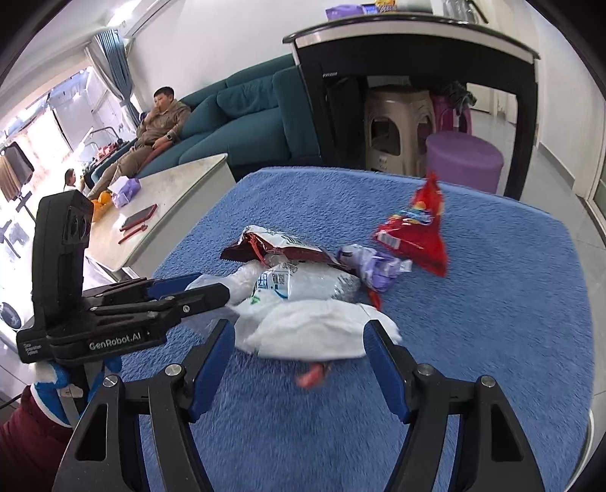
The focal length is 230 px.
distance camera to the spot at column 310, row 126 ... 0.823 m.
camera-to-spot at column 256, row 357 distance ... 0.191 m.
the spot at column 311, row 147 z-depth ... 0.905 m.
